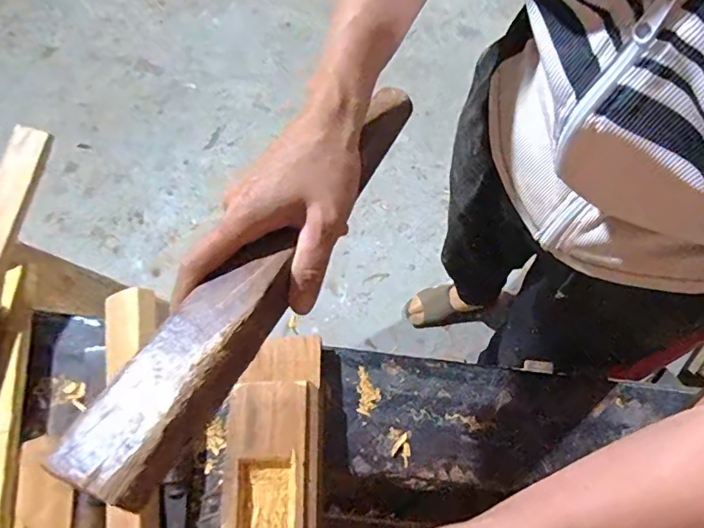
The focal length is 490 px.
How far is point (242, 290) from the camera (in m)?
0.301
